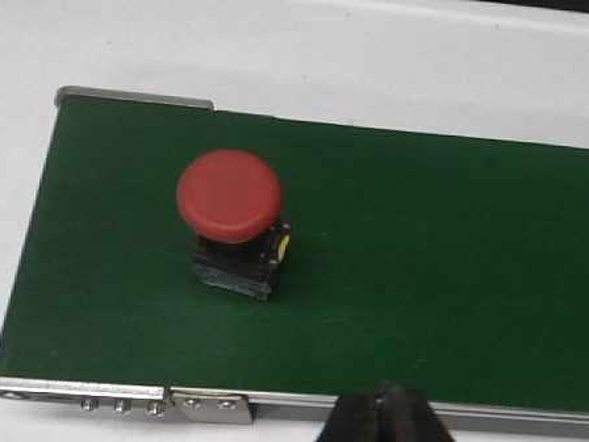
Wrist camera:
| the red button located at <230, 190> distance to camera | 24 centimeters. |
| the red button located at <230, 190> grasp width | 4 centimeters. |
